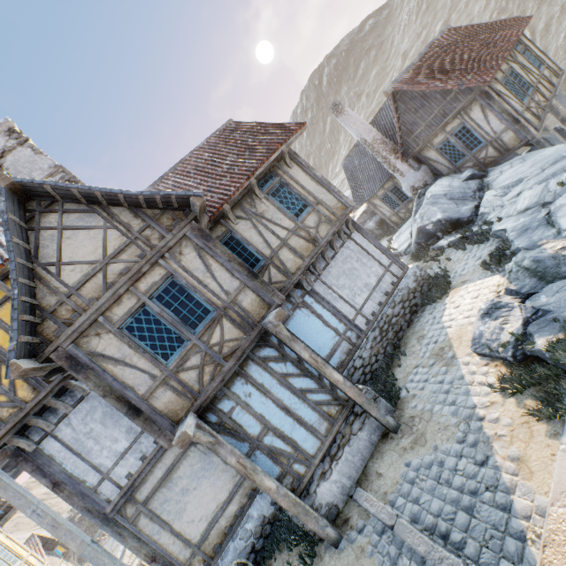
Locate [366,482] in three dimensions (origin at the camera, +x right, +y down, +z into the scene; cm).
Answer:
(189, 451, 639)

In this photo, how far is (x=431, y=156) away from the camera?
1447 centimetres

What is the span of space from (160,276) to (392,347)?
727cm

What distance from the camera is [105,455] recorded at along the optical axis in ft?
23.9

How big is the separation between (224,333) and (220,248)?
210 cm

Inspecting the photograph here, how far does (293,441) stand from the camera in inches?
259

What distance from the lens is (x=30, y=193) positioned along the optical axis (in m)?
6.08

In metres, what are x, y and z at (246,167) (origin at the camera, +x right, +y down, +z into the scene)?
(-1.16, -3.64, 8.91)

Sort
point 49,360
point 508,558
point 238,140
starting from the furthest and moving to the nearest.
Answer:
point 238,140 > point 49,360 > point 508,558

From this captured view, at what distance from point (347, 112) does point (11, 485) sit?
19.1m

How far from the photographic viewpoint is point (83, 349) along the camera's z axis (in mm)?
5805

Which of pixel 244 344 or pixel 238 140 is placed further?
pixel 238 140

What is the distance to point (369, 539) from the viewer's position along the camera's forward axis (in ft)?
17.7

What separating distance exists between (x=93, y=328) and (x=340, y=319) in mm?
6692

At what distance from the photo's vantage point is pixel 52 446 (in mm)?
7051

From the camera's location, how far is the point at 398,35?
75.9 m

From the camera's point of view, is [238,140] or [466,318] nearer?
[466,318]

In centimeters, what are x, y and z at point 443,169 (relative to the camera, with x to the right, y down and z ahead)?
(828, -586, 1459)

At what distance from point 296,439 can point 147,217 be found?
6.28 meters

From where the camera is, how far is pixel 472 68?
39.1ft

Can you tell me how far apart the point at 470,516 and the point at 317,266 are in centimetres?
667

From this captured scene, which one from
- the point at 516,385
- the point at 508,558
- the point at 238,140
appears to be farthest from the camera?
the point at 238,140

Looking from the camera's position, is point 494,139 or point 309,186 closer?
point 309,186
